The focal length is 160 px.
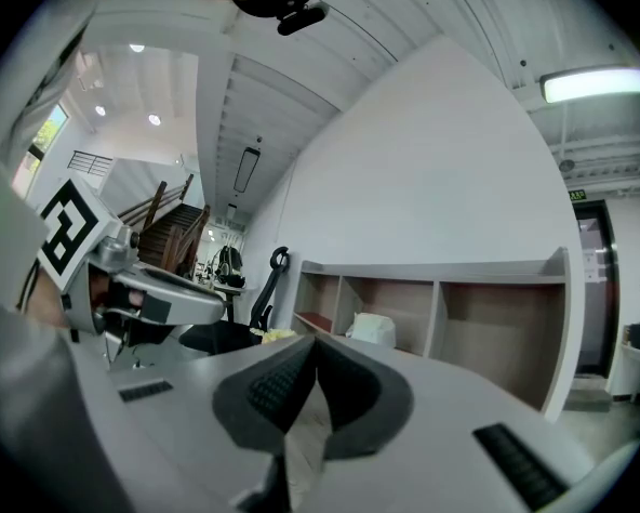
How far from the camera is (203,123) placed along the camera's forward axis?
136.1cm

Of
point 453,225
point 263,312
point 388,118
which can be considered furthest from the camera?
point 263,312

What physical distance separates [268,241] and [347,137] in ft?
4.747

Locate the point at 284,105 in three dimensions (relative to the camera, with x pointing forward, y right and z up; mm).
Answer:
(1313, -354, 1567)

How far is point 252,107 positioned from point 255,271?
6.630 ft

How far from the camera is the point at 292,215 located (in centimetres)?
149.2

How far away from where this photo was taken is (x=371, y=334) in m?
0.389

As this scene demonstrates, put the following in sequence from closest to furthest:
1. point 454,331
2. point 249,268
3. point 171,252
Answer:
1. point 454,331
2. point 171,252
3. point 249,268

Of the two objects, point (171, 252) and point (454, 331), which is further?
point (171, 252)

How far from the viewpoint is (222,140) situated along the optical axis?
71.27 inches

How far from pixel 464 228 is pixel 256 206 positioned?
4.063 m

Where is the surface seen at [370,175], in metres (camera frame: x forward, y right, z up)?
(0.731, 0.246, 0.390)

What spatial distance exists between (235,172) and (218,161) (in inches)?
13.63

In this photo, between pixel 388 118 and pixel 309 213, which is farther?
pixel 309 213

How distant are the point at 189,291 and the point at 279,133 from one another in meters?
2.233

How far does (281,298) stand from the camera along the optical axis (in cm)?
120.7

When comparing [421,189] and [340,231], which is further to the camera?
[340,231]

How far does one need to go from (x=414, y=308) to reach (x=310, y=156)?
1.684m

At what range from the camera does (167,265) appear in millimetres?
1749

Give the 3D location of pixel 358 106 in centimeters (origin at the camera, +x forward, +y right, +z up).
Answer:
(99.7, 30.9, 117.0)

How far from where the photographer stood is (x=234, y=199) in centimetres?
355.3

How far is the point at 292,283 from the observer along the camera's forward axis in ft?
3.691

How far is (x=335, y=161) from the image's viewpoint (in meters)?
1.063
